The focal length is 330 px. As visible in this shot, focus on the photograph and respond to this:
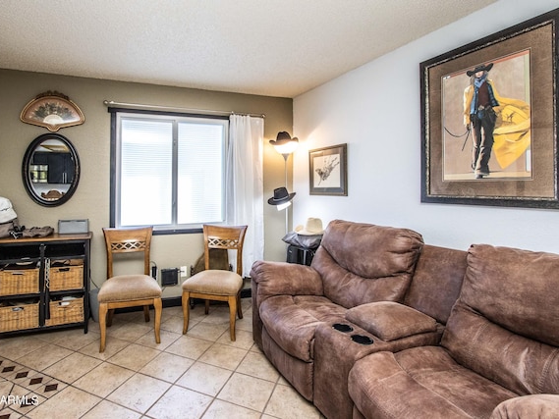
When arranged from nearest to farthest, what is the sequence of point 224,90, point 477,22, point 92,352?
point 477,22, point 92,352, point 224,90

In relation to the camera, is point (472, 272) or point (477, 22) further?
point (477, 22)

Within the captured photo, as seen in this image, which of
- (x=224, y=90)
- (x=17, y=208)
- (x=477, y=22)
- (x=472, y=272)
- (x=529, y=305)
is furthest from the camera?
(x=224, y=90)

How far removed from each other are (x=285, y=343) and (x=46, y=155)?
10.1 feet

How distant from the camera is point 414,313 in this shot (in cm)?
191

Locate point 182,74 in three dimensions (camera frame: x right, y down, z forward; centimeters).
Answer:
(-99, -138, 339)

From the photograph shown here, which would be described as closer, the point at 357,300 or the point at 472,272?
the point at 472,272

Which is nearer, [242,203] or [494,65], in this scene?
[494,65]

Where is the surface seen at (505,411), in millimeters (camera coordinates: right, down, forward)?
(735, 658, 1071)

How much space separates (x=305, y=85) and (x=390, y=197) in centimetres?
178

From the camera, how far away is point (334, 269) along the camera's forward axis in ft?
9.03

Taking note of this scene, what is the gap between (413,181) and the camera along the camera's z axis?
8.58 feet

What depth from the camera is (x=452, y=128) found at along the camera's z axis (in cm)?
228

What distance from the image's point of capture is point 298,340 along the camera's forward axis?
2.04 meters

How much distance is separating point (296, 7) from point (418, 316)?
6.74 ft

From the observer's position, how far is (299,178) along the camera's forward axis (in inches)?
168

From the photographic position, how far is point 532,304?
147cm

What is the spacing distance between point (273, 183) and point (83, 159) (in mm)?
2140

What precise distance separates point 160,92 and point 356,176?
2369 millimetres

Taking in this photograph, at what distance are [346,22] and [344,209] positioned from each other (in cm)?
171

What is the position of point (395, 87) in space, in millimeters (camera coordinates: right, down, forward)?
(968, -1017, 2760)

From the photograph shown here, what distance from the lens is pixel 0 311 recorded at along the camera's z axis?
114 inches

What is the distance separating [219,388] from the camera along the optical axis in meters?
2.26
